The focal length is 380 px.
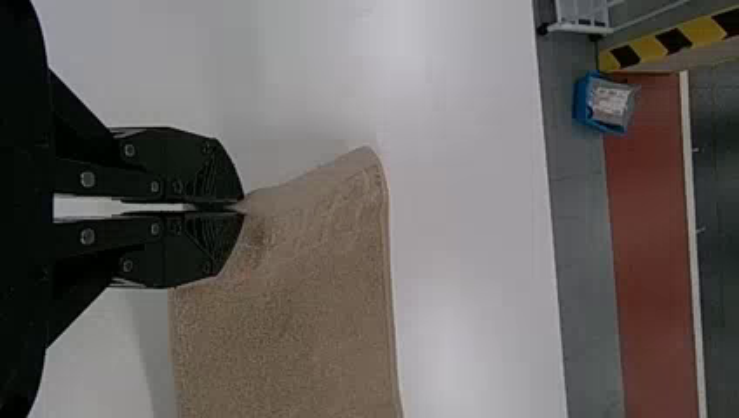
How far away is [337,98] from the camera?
0.300 meters

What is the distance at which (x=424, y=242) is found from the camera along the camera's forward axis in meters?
0.346

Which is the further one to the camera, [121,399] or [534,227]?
[534,227]

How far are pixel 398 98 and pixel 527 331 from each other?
0.289 m

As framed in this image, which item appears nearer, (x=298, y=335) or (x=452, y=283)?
(x=298, y=335)

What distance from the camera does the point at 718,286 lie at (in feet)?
8.538

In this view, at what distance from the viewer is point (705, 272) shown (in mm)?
2487

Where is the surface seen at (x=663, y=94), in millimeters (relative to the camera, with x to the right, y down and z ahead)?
(1718, -660, 2187)

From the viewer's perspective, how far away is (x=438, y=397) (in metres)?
0.358

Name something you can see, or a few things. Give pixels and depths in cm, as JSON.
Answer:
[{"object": "towel", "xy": [297, 340], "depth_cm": 28.3}]

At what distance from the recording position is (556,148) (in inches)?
67.30

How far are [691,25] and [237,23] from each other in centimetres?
196.5

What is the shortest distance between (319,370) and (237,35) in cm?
25.5

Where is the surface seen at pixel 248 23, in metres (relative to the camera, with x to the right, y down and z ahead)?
(-0.086, -0.131, 0.266)

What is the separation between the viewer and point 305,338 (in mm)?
286

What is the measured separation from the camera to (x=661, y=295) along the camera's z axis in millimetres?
2202

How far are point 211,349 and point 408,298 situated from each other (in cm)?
16.6

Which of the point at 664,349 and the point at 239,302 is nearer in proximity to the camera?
the point at 239,302
